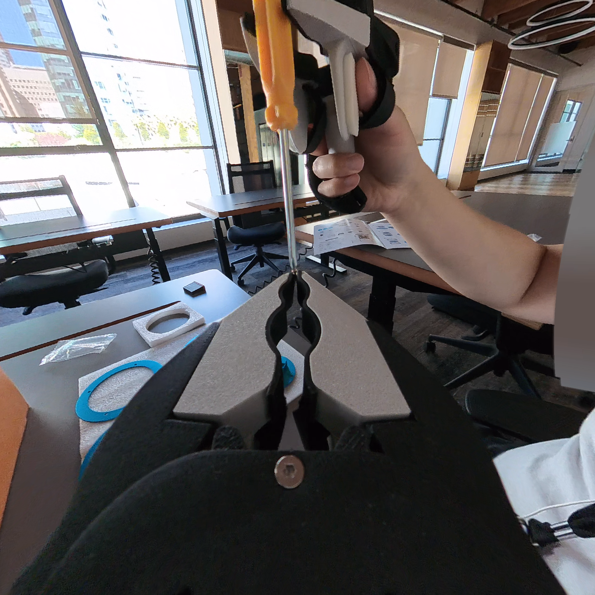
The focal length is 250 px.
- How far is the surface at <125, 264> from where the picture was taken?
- 9.8 feet
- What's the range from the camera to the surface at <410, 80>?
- 15.0 feet
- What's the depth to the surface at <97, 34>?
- 7.9 feet
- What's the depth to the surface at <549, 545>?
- 0.7 feet
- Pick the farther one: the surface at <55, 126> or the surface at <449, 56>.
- The surface at <449, 56>
